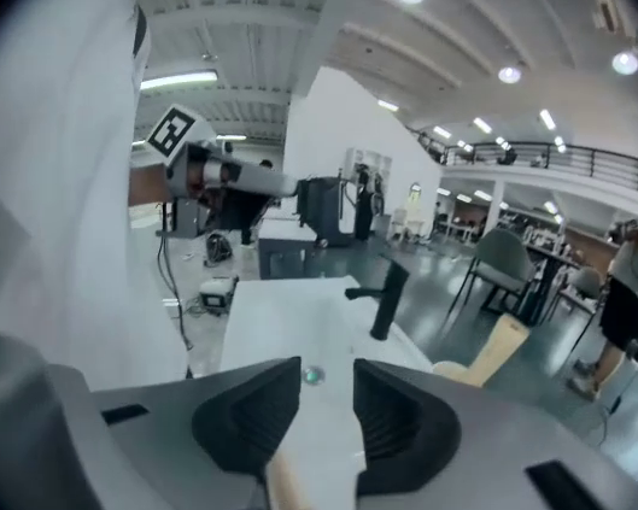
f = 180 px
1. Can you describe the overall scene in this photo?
A gripper with dark jaws points down at a white sink with a black faucet, inside a large, bright hall. Chairs, tables and other equipment stand around on a shiny floor, and a railed upper level runs along the right side. Part of a person's legs can be seen at the right edge.
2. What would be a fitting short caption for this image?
Gripper over a white sink in a large hall
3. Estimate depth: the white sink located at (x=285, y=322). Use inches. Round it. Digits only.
17
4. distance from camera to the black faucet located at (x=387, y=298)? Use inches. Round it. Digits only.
14
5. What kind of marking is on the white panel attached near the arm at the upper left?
A black-and-white square fiducial marker
